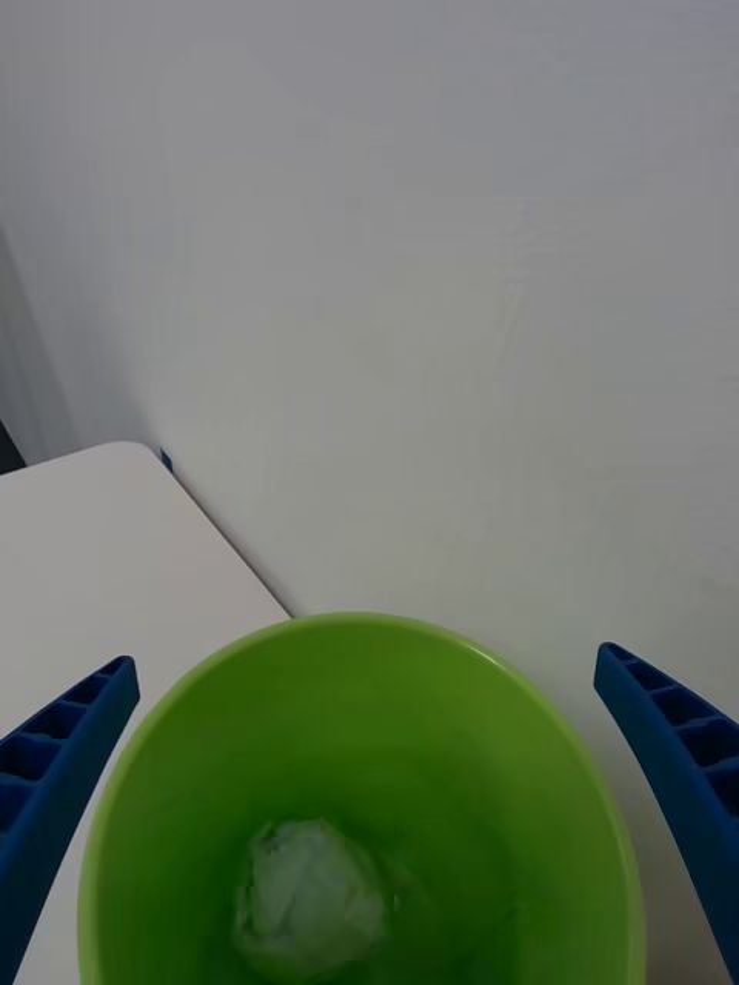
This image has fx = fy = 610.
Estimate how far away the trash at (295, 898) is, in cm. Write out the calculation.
Real size: about 8.5 cm
Opposite edges: (239, 884), (390, 922)
Size in pixels = sqrt((390 - 239)^2 + (922 - 884)^2) = 156 px
Depth = focal length * real size / size in pixels = 610 * 8.5 / 156 = 33.2 cm
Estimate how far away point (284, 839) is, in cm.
33.3
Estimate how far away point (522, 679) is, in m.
0.232
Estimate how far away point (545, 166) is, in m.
0.210
